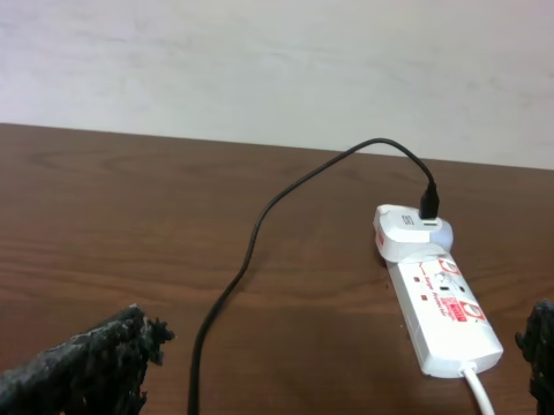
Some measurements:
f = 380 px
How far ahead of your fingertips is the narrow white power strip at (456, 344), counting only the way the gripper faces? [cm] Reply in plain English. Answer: The fingertips would draw even with the narrow white power strip at (456, 344) after a forward move of 14.0 centimetres.
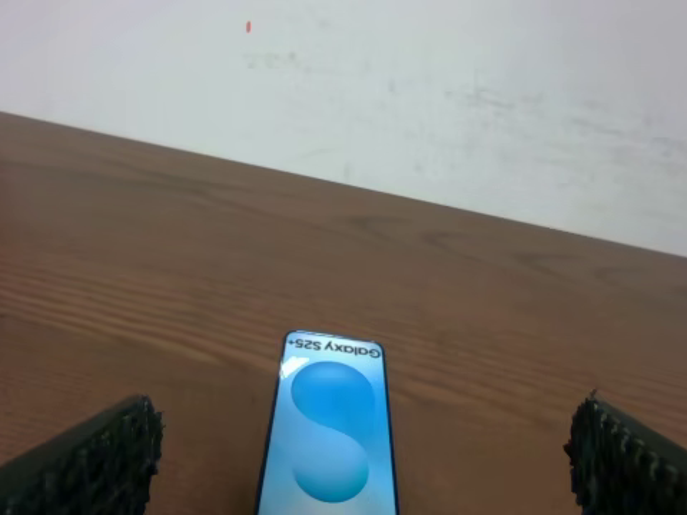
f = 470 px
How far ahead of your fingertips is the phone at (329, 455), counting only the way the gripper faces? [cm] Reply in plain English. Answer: The fingertips would draw even with the phone at (329, 455) after a forward move of 11.9 centimetres.
